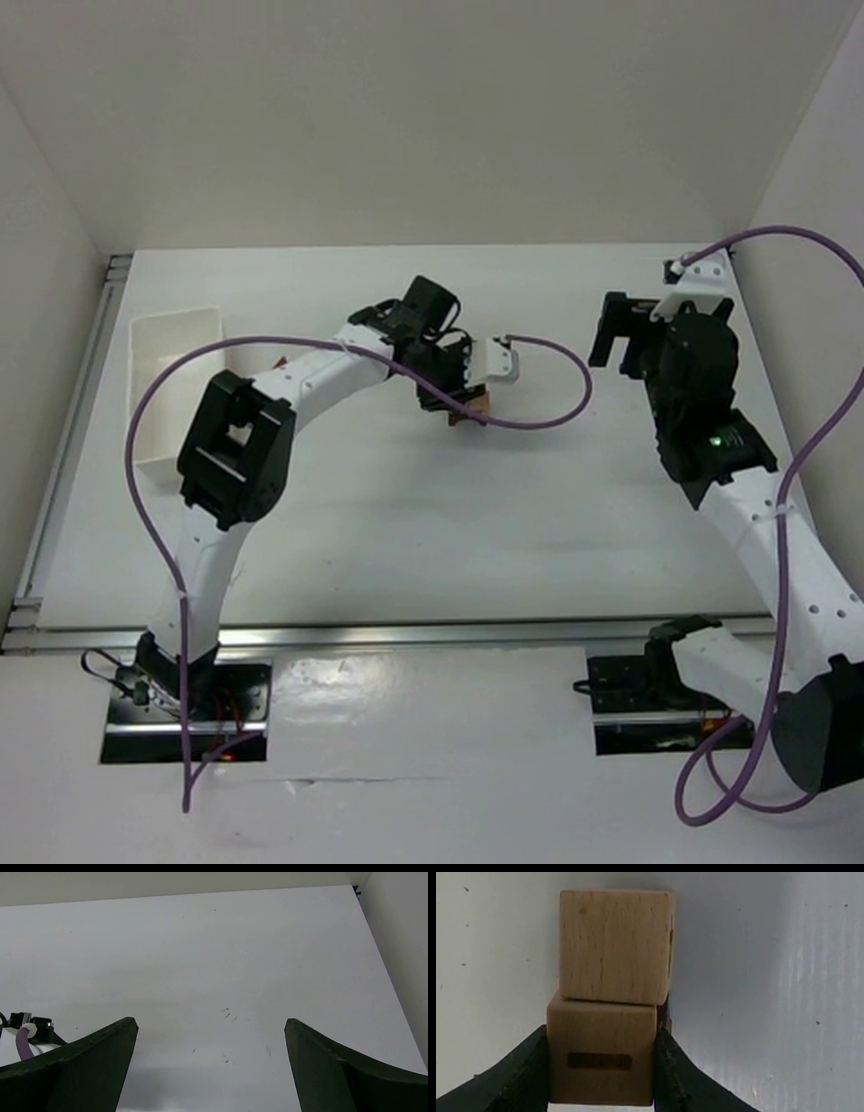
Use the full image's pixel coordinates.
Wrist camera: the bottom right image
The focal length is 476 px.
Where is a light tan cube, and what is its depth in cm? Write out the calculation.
Pixel: (600, 1065)
Edge pixels: (597, 1104), (602, 1003)
Span in pixels = sqrt((602 - 597)**2 + (1104 - 1003)**2) = 101 px
Real span ~ 2.9 cm
Distance = focal length * real span / span in pixels = 476 * 2.9 / 101 = 13.7 cm
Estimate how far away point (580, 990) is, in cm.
13.1
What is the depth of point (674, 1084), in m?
0.101
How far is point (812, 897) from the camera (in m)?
0.170
